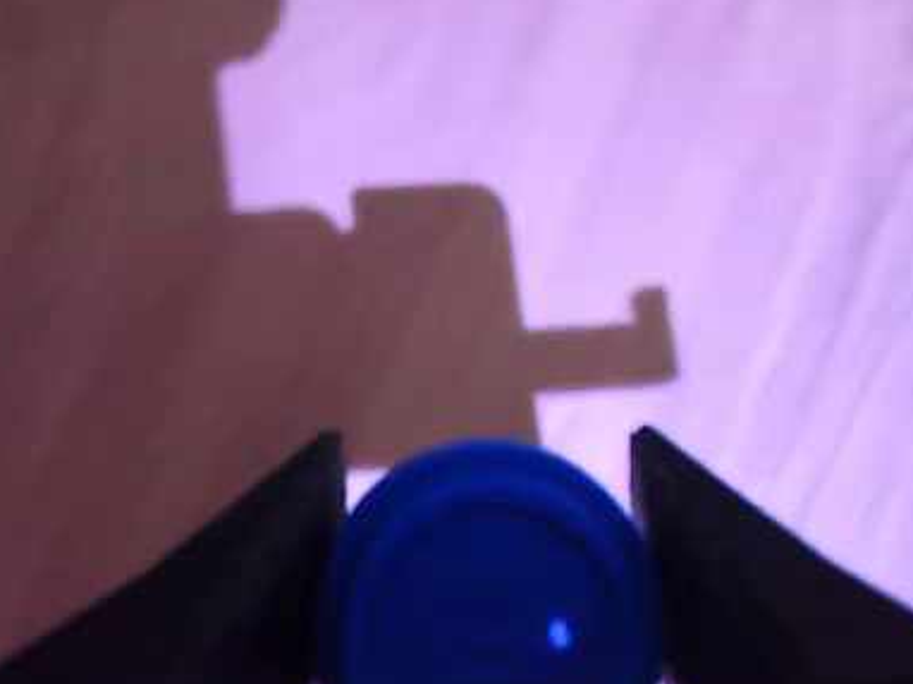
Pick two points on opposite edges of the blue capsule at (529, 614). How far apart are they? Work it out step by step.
Physical size: about 3.2 cm
Edges: (319, 614), (658, 614)
Apparent size = 658 - 319 = 339 px
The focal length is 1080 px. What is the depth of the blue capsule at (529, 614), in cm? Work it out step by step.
Depth = focal length * physical size / apparent size = 1080 * 3.2 / 339 = 10.2 cm
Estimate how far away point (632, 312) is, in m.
0.224
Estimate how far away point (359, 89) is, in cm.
22.2
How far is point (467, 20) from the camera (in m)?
0.226
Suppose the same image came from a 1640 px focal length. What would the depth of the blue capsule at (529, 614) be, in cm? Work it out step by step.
Depth = focal length * physical size / apparent size = 1640 * 3.2 / 339 = 15.5 cm
